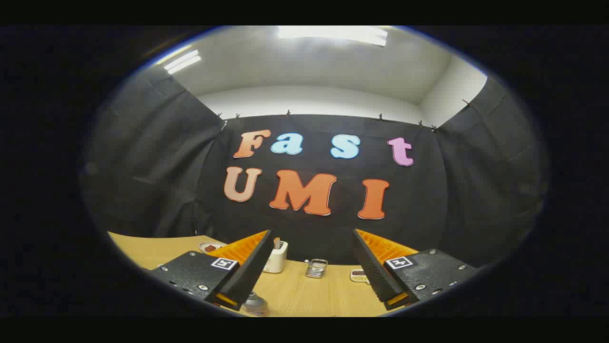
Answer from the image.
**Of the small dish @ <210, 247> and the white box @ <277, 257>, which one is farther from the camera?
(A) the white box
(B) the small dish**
B

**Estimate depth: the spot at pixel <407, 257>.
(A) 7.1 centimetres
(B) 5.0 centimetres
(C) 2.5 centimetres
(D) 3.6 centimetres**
A

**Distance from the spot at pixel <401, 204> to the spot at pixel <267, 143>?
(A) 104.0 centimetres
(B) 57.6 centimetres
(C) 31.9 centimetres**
A

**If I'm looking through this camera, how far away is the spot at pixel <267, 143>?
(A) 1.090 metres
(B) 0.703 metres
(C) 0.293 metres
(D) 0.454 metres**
A

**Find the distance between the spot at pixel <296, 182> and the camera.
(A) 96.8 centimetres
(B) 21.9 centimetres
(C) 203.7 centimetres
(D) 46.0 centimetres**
A

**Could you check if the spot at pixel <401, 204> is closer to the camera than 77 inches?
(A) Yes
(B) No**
A

